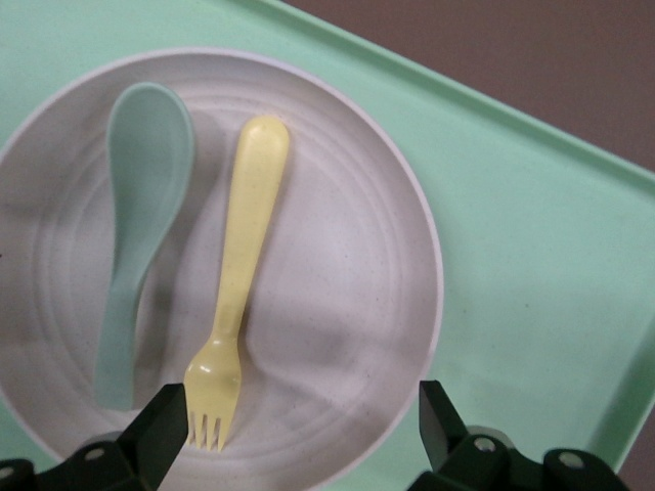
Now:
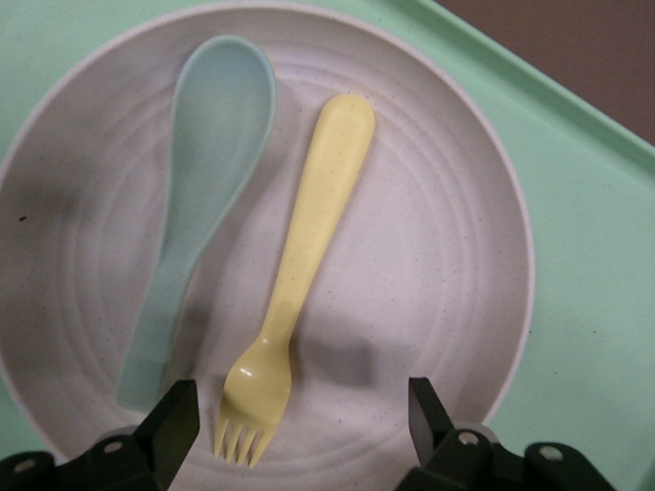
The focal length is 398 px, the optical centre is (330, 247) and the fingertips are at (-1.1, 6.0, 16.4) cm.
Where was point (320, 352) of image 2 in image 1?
[268, 346]
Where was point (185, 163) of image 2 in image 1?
[127, 194]
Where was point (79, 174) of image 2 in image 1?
[43, 213]
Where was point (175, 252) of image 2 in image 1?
[125, 271]
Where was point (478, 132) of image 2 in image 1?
[376, 137]
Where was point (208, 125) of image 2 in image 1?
[140, 160]
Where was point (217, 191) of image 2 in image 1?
[158, 215]
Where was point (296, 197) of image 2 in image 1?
[227, 212]
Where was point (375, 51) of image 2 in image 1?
[275, 76]
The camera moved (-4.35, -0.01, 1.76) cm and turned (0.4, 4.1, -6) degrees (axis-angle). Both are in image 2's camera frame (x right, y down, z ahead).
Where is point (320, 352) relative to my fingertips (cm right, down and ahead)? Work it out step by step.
Same point in image 1: (268, 346)
Lens distortion: small
With the camera's turn undone = (268, 346) rotated by (-0.4, -4.1, 6) degrees = (228, 342)
Parallax in x = 228 - 320 = -92 px
Pixels from centre = 228 - 330 = -102 px
Depth = (focal length × move right - pixels from centre × move ahead) / parallax = (398 × (-4.35) - (-102) × 1.76) / (-92) = (-1731.3 - (-179.52)) / (-92) = -1551.78 / (-92) = 16.9 cm
Right of the camera = (x - centre x) × depth / focal length = (320 - 330) × 16.9 / 398 = -0.4 cm
Down from the camera = (y - centre y) × depth / focal length = (352 - 247) × 16.9 / 398 = 4.5 cm
From the fingertips = (right, down, depth) - fingertips = (-0.4, 4.5, 16.9) - (-1.1, 6.0, 16.4) = (0.7, -1.5, 0.5) cm
If I closed now, would that point be between the fingertips? maybe
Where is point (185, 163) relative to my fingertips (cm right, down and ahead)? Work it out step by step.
Same point in image 1: (127, 194)
Lens distortion: small
With the camera's turn undone = (127, 194) rotated by (-0.4, -4.1, 6) degrees = (97, 172)
Parallax in x = 97 - 185 = -88 px
Pixels from centre = 97 - 330 = -233 px
Depth = (focal length × move right - pixels from centre × move ahead) / parallax = (398 × (-4.35) - (-233) × 1.76) / (-88) = (-1731.3 - (-410.08)) / (-88) = -1321.22 / (-88) = 15.0 cm
Right of the camera = (x - centre x) × depth / focal length = (185 - 330) × 15.0 / 398 = -5.5 cm
Down from the camera = (y - centre y) × depth / focal length = (163 - 247) × 15.0 / 398 = -3.2 cm
From the fingertips = (right, down, depth) - fingertips = (-5.5, -3.2, 15.0) - (-1.1, 6.0, 16.4) = (-4.4, -9.2, -1.4) cm
If I closed now, would that point be between the fingertips? no
